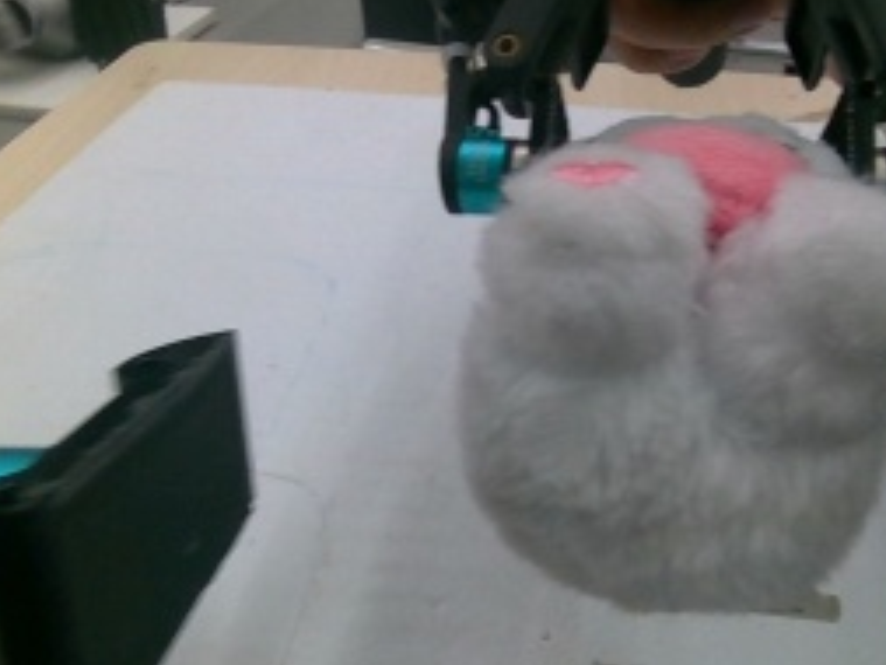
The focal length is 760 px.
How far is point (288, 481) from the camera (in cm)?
28.7
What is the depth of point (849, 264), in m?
0.066
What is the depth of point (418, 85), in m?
0.569
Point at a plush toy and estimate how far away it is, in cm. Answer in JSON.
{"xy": [719, 313], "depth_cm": 7.2}
